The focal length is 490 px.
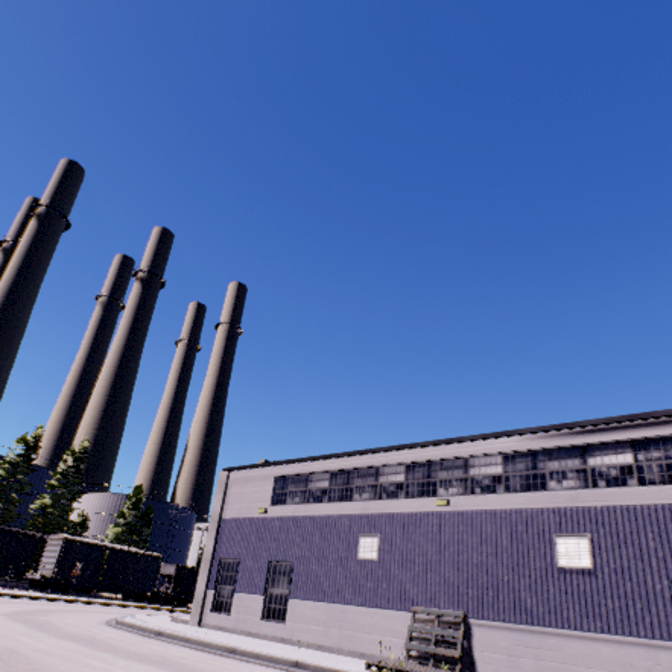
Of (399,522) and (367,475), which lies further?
(367,475)

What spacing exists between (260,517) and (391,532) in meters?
7.46

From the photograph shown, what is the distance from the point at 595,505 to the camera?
14448mm

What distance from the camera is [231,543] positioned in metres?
22.8

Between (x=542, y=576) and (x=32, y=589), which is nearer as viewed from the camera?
(x=542, y=576)

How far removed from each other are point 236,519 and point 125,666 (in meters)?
14.1

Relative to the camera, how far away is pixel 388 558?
688 inches

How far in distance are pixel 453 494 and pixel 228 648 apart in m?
9.31

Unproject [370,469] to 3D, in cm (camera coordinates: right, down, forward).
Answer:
(141, 588, 2020)

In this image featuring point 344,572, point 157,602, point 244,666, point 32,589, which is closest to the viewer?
point 244,666

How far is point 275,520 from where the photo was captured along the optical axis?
21793 mm

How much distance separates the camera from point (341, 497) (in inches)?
802

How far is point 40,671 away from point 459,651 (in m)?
11.7

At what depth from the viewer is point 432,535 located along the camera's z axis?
55.6 feet

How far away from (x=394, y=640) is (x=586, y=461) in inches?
347

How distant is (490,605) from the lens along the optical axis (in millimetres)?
14654

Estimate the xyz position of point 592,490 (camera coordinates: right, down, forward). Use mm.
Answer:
(7757, 4872, 14714)

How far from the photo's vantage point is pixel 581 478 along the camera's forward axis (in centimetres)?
1520

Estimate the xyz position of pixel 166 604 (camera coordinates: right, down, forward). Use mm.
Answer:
(-18125, 28995, 47609)

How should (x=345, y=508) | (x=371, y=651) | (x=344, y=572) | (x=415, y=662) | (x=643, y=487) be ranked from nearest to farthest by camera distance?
(x=643, y=487) → (x=415, y=662) → (x=371, y=651) → (x=344, y=572) → (x=345, y=508)

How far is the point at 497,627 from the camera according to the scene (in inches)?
560

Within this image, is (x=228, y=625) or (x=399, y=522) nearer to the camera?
(x=399, y=522)

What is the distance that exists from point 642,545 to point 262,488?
16.0 meters
